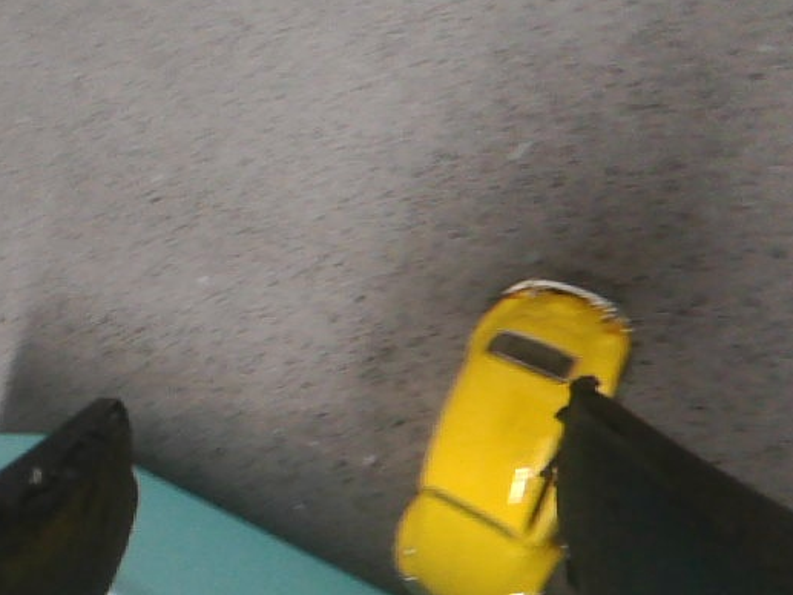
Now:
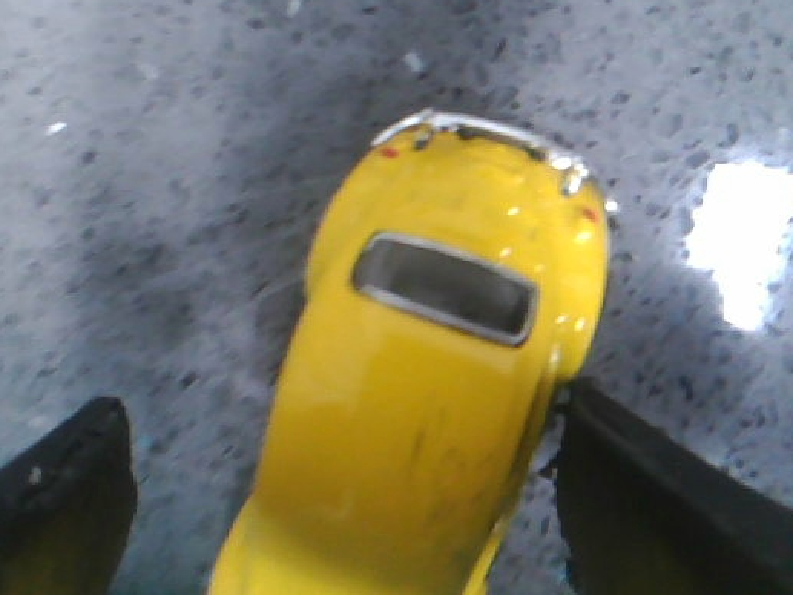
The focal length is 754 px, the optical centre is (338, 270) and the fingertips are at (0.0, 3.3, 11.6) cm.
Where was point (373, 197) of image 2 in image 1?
[501, 310]
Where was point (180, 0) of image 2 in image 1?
[416, 223]
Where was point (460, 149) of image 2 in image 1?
[548, 297]
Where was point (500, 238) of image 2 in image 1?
[563, 336]
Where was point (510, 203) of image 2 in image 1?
[570, 321]
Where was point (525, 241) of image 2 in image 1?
[576, 338]
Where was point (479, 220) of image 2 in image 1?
[553, 327]
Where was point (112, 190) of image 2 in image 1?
[370, 316]
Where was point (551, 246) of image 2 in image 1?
[590, 342]
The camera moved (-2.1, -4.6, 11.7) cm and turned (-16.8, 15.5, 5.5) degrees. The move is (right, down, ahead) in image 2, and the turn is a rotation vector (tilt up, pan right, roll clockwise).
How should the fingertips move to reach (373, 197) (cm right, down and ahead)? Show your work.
Match in image 1: (501, 310)
Lens distortion: small
Corrected for the turn = (501, 310) rotated by (16.8, -15.5, -5.5) degrees = (287, 80)
Disparity in y = 80 - 197 = -117 px
Pixels from centre = 80 - 270 = -190 px
Depth = (focal length · move down - pixels from centre · move ahead) / disparity = (754 · (-4.6) - (-190) · 11.7) / (-117) = (-3468.4 - (-2223)) / (-117) = -1245.4 / (-117) = 10.6 cm
Right of the camera = (x - centre x) · depth / focal length = (373 - 338) · 10.6 / 754 = 0.5 cm
Down from the camera = (y - centre y) · depth / focal length = (197 - 270) · 10.6 / 754 = -1.0 cm
Offset = (right, down, depth) - fingertips = (0.5, -1.0, 10.6) - (0.0, 3.3, 11.6) = (0.5, -4.3, -1.0) cm
Between the fingers? no
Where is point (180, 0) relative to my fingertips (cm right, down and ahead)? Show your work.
Match in image 1: (416, 223)
Lens distortion: small, but the parallax is too slight for a reliable depth
Depth by eye ≈ 13.8 cm
Right of the camera = (x - centre x) · depth / focal length = (180 - 338) · 13.8 / 754 = -2.9 cm
Down from the camera = (y - centre y) · depth / focal length = (0 - 270) · 13.8 / 754 = -4.9 cm
Offset = (right, down, depth) - fingertips = (-2.9, -4.9, 13.8) - (0.0, 3.3, 11.6) = (-2.9, -8.2, 2.2) cm
Between the fingers? no
